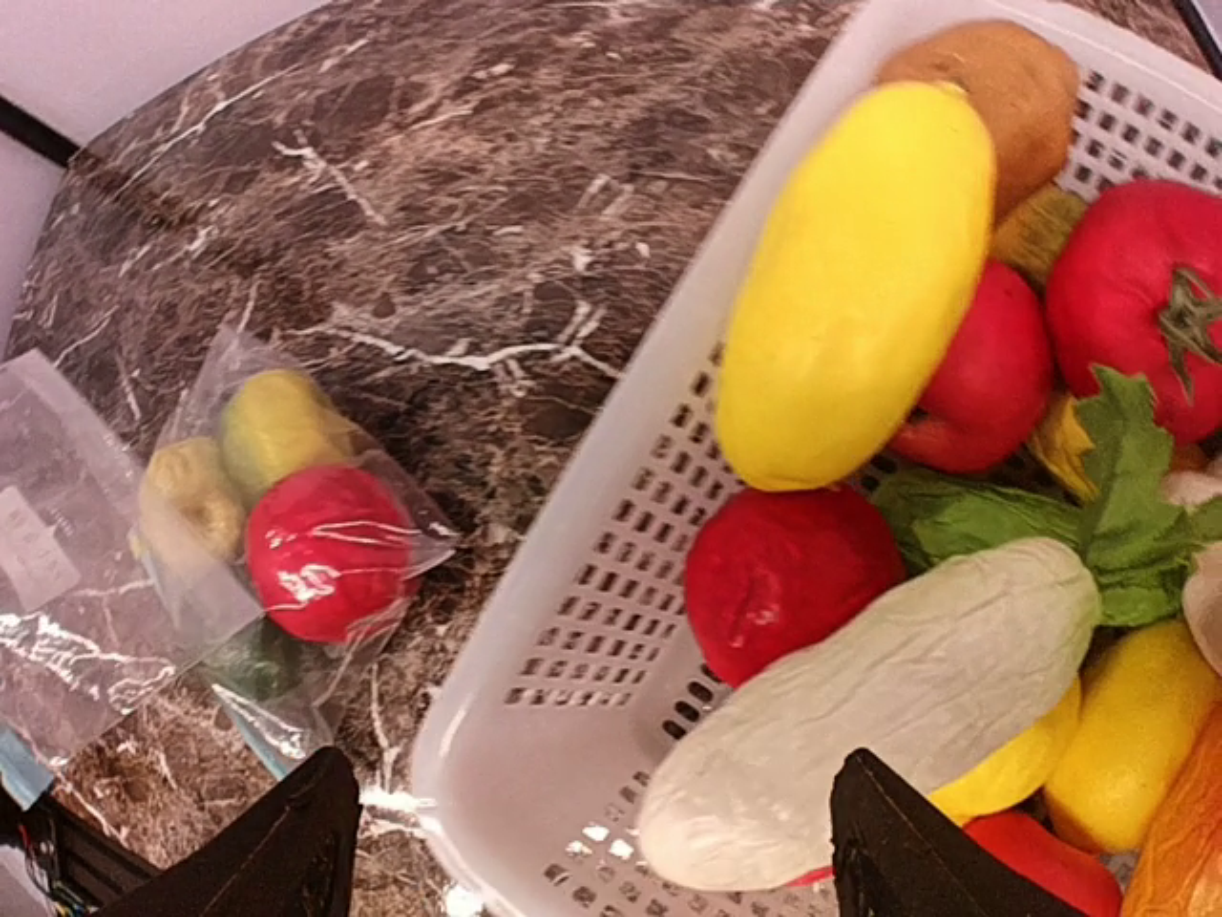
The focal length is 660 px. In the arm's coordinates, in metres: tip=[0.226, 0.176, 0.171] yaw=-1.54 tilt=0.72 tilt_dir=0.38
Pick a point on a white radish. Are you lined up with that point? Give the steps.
White radish: at (879, 690)
Going straight down, the gripper lands at: (716, 681)
Offset right in the image: about 0.050 m
Offset up in the image: about 0.008 m
Image right, in the arm's axes = (cos(yaw), sin(yaw)) = (cos(-1.54), sin(-1.54)) = (0.031, -1.000)
Image up, in the arm's axes = (-sin(yaw), cos(yaw)) = (1.000, 0.031)
Move = offset right * image right + offset up * image up = 0.050 * (0.031, -1.000) + 0.008 * (1.000, 0.031) = (0.010, -0.050) m
New position = tip + move = (0.226, 0.176) + (0.010, -0.050) = (0.236, 0.126) m
Distance to move = sqrt(0.010^2 + (-0.050)^2) = 0.051 m
Lined up (within 0.02 m)? 0.051 >= 0.02, so no
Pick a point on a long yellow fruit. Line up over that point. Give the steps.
Long yellow fruit: at (860, 287)
Going straight down, the gripper lands at: (716, 681)
Offset right in the image: about 0.051 m
Offset up in the image: about 0.096 m
Image right, in the arm's axes = (cos(yaw), sin(yaw)) = (cos(-1.54), sin(-1.54)) = (0.031, -1.000)
Image up, in the arm's axes = (-sin(yaw), cos(yaw)) = (1.000, 0.031)
Move = offset right * image right + offset up * image up = 0.051 * (0.031, -1.000) + 0.096 * (1.000, 0.031) = (0.098, -0.048) m
New position = tip + move = (0.226, 0.176) + (0.098, -0.048) = (0.324, 0.128) m
Distance to move = sqrt(0.098^2 + (-0.048)^2) = 0.109 m
Already lined up (within 0.02 m)? 0.109 >= 0.02, so no
